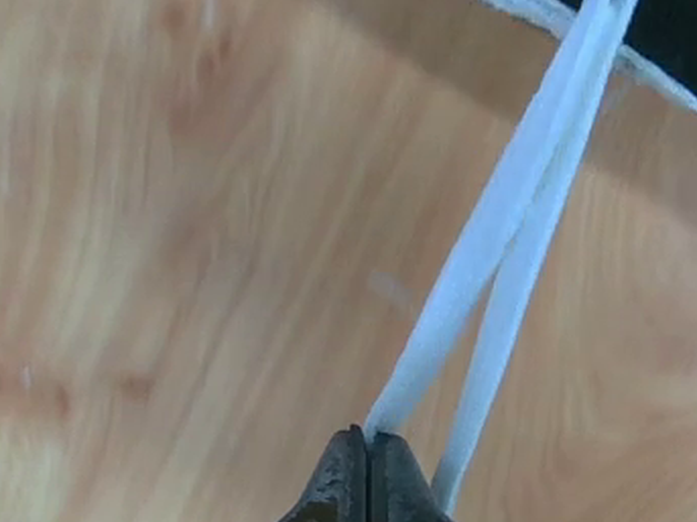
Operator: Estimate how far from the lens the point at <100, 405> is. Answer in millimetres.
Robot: The depth is 200 millimetres.
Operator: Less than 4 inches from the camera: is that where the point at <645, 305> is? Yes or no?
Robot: no
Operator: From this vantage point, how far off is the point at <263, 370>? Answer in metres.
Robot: It's roughly 0.189 metres from the lens.
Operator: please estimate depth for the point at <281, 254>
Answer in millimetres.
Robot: That's 182 millimetres.
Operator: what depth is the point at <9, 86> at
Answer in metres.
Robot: Estimated at 0.188 metres.
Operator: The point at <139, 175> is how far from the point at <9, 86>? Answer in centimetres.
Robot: Straight line: 3.3 centimetres.
